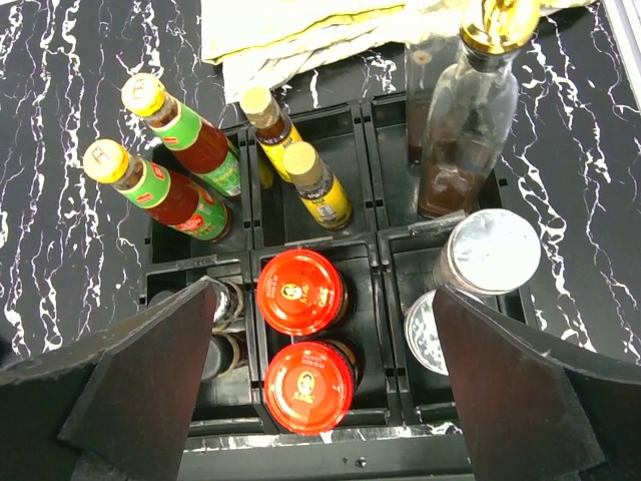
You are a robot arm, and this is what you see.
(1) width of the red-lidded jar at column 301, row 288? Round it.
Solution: ~7 centimetres.
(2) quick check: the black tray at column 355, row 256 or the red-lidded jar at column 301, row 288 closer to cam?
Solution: The red-lidded jar.
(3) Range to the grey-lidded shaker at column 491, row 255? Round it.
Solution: ~26 centimetres.
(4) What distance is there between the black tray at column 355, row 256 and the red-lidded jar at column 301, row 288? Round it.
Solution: ~10 centimetres.
